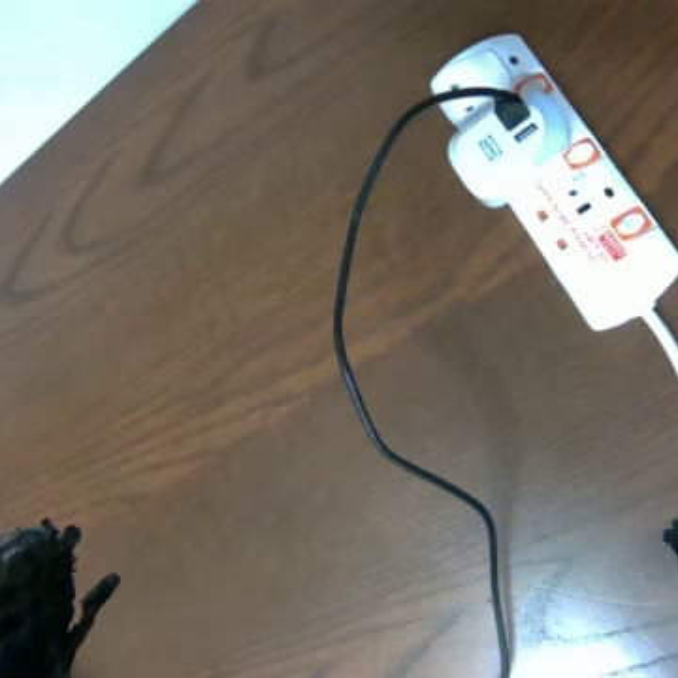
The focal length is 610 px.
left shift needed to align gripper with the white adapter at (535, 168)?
No

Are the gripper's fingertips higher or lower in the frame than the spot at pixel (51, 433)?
The gripper's fingertips are lower in the frame.

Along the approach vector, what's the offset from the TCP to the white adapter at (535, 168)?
Projected onto the approach axis, the distance from the fingertips to the white adapter at (535, 168) comes to 30.3 centimeters.

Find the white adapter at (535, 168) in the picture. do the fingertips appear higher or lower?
The fingertips are lower in the picture.

